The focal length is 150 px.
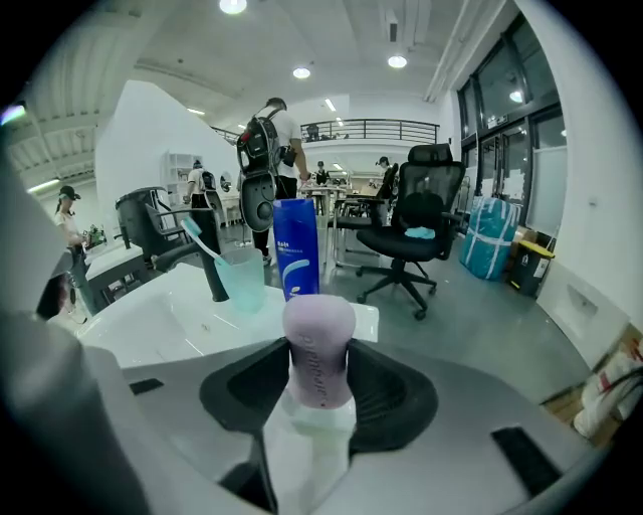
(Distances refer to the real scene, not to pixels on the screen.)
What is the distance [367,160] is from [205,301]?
553.4cm

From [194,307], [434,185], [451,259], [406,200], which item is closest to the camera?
[194,307]

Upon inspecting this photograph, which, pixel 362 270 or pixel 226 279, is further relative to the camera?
pixel 362 270

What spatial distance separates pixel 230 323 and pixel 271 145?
3.694 ft

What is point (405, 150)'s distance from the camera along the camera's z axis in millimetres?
3651

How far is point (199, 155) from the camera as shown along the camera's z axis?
2297mm

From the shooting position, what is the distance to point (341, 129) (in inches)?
158.25

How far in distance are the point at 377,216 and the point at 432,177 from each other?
0.491 metres

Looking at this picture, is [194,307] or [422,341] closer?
[194,307]

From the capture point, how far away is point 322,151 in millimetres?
4321

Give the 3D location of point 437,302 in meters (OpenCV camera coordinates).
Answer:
(0.872, 0.300, 0.956)

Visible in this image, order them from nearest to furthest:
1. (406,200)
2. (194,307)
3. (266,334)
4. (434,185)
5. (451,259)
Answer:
1. (266,334)
2. (194,307)
3. (434,185)
4. (406,200)
5. (451,259)

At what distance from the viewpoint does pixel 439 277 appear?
4.211 ft

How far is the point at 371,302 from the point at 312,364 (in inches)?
39.45

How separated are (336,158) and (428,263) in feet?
14.776

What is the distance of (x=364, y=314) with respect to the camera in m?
0.244

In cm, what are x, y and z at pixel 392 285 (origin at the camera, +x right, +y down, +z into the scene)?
(58.8, 18.9, 118.1)

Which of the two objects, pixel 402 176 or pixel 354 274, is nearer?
pixel 402 176

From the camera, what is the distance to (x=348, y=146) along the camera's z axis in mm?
4056

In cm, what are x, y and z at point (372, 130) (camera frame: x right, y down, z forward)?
(161.9, -419.0, 378.5)

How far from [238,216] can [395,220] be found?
4043 millimetres

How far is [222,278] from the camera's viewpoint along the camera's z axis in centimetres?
21.7

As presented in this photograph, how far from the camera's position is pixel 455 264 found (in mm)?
1540
